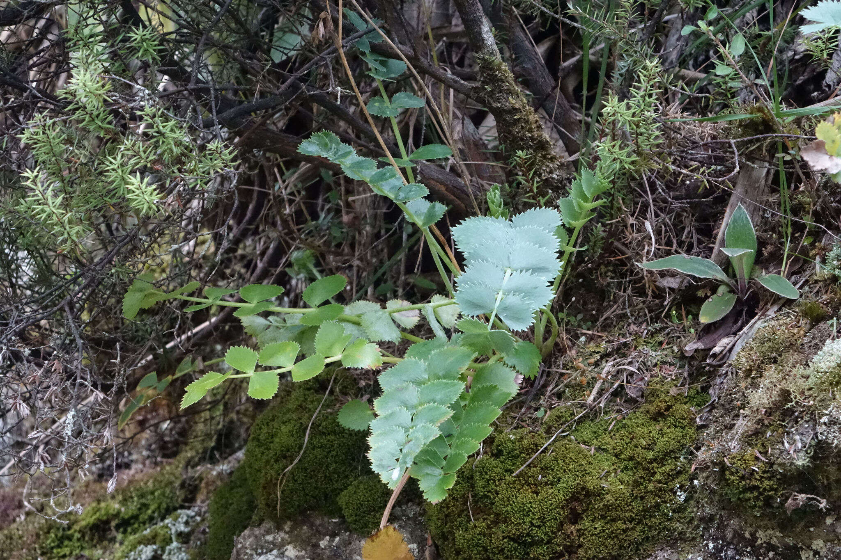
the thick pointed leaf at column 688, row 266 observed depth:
517 millimetres
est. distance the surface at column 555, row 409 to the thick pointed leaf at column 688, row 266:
132 millimetres
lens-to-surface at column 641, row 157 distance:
551 millimetres
